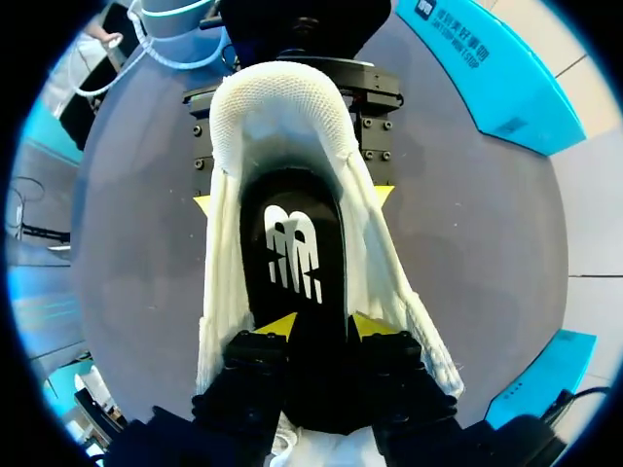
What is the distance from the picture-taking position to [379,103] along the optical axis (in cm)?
9.7

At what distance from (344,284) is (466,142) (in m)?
0.225

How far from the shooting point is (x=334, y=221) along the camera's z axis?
11.3 cm

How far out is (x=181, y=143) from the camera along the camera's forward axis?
154 millimetres

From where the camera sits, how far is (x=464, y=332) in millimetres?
166

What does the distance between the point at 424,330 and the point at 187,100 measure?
6.86 inches

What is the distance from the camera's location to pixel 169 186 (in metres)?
0.150

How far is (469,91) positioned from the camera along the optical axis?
0.565 ft

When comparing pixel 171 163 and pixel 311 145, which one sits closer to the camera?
pixel 311 145

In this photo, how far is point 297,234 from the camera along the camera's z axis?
114 millimetres

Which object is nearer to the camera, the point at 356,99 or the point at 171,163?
the point at 356,99

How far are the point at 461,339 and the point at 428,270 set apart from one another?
0.096m

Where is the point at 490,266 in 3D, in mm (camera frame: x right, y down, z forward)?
(184, 30, 174)

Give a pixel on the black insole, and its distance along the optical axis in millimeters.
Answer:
(293, 248), 114 millimeters

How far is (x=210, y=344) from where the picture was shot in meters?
0.065

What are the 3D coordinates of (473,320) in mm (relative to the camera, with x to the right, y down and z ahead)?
(161, 89, 168)

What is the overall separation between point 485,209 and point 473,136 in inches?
3.85

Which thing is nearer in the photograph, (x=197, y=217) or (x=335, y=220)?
(x=335, y=220)
